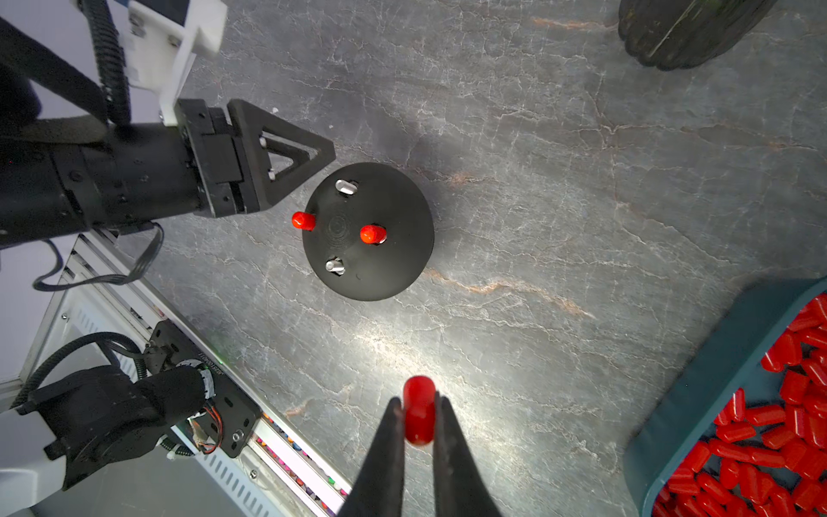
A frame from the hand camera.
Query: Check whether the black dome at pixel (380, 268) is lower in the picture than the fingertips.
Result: no
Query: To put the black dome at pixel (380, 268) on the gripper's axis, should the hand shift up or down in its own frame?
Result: down
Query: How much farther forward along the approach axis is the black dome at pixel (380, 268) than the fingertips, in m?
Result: 0.134
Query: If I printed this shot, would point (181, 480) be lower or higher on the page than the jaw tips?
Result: lower
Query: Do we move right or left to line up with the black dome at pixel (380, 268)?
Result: left
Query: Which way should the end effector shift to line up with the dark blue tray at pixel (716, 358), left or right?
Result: right
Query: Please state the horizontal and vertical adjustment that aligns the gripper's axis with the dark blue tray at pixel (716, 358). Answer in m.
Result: right by 0.236 and down by 0.085
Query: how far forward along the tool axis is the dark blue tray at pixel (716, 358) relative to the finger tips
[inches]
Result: 4.3
